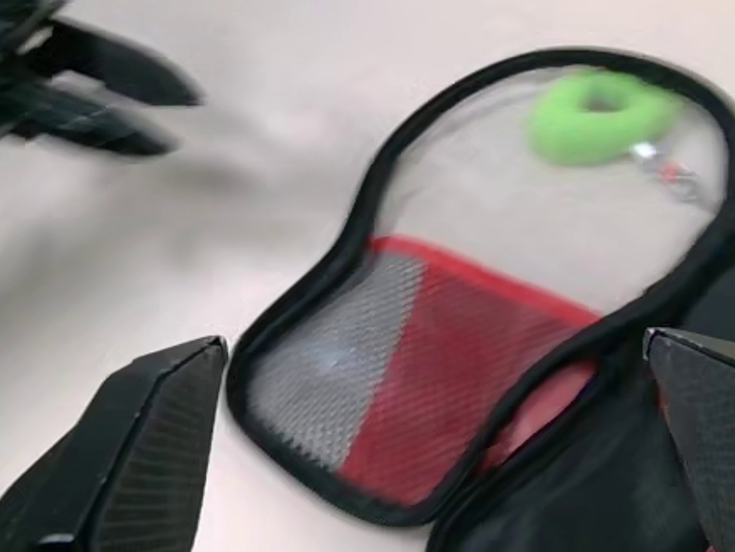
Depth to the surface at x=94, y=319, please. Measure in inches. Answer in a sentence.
Looking through the camera, the surface at x=94, y=319 is about 13.1 inches away.
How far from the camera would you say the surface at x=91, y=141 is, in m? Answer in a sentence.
The distance between the lens and the surface at x=91, y=141 is 0.317 metres.
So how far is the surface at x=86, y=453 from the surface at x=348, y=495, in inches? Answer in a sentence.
The straight-line distance between the surface at x=86, y=453 and the surface at x=348, y=495 is 7.5 inches.
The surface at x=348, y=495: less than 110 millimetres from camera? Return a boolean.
false
